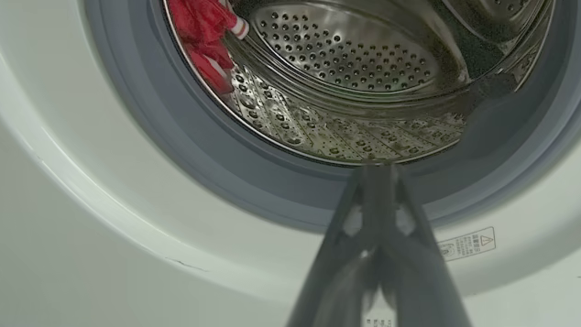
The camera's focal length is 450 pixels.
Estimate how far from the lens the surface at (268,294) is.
43.2 cm
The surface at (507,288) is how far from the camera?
36.6 cm
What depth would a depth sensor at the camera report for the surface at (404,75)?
72.0 cm
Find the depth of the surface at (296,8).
69.1 cm
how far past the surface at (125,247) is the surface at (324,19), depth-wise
26.3 cm
